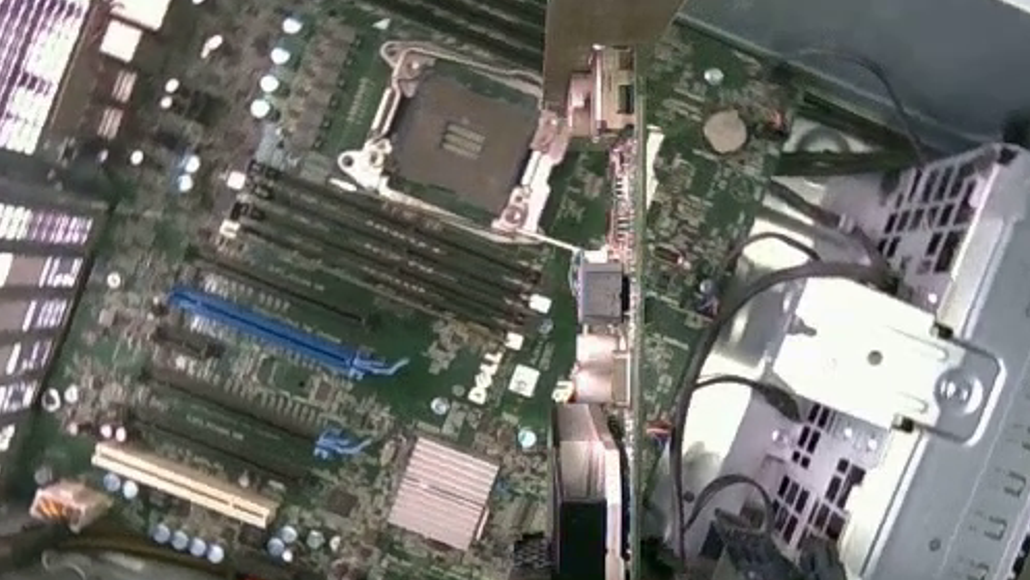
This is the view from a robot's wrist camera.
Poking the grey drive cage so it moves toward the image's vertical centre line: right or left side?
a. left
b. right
b

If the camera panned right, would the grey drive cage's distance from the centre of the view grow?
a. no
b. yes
a

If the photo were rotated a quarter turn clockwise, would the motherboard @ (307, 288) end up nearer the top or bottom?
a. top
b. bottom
a

